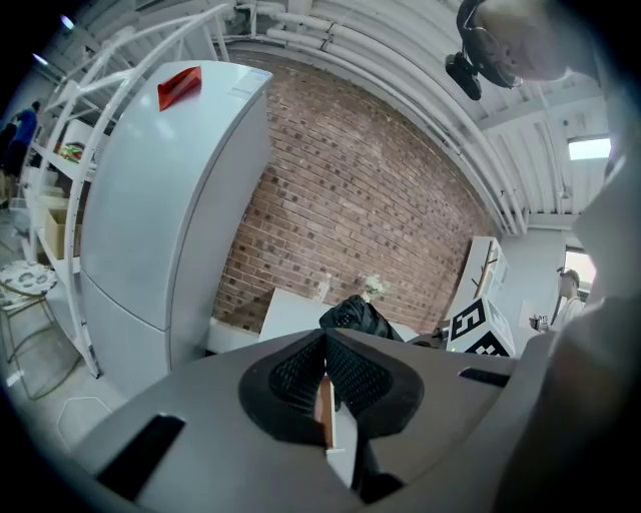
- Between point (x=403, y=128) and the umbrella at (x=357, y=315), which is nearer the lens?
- the umbrella at (x=357, y=315)
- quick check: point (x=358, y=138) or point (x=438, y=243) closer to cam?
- point (x=358, y=138)
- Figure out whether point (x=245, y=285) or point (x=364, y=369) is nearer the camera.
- point (x=364, y=369)
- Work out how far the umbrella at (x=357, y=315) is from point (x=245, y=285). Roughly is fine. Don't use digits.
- thirty-five inches
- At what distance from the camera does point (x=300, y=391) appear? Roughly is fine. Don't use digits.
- three inches
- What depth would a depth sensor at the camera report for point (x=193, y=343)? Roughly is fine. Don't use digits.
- twenty-three inches
